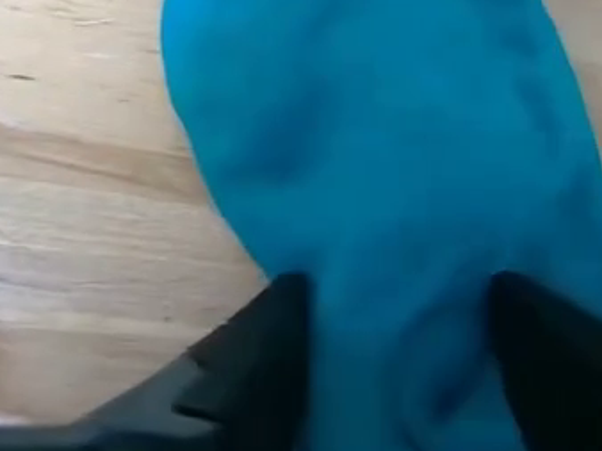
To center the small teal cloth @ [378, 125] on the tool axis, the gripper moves 0.6 cm left and 3.0 cm up.
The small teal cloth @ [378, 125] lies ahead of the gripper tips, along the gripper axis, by 1.1 cm.
